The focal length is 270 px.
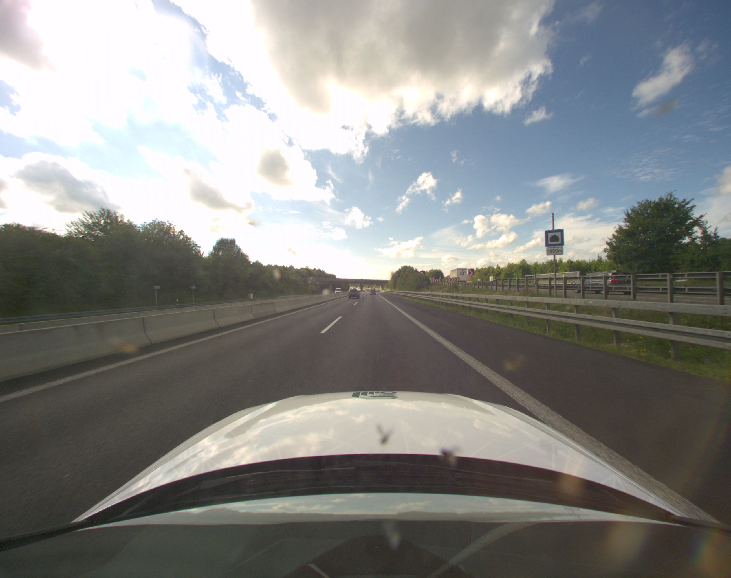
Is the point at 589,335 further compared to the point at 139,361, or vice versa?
the point at 589,335

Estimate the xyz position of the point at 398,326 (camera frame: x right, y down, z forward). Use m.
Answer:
(1.11, 1.57, 11.13)

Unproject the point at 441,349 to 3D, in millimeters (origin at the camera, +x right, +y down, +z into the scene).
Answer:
(1766, 1528, 6776)

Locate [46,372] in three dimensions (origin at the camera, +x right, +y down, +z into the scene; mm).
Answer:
(-6277, 1617, 5298)

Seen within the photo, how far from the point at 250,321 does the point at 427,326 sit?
28.8 feet

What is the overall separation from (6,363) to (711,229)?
129 feet

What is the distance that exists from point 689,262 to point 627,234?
6.01m

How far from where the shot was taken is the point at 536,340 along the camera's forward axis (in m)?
7.82

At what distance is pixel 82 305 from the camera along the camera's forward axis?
2456cm

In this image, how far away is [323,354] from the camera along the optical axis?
645 cm

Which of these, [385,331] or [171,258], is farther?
[171,258]

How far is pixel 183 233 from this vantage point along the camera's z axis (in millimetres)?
35544

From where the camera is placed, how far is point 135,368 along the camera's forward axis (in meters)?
5.56

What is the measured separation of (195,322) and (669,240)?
37.5 metres

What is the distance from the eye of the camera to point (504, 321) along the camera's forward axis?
12315 millimetres

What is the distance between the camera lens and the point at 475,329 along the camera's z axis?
32.7 ft

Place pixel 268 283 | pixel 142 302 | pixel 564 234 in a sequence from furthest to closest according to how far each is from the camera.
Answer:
pixel 268 283
pixel 142 302
pixel 564 234

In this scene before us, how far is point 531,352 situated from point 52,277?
3369 centimetres

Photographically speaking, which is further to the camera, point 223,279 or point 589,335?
point 223,279

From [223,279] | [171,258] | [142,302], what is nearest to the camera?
[142,302]

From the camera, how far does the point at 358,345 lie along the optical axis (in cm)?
752

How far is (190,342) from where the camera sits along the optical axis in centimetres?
827

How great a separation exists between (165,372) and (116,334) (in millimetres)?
3327
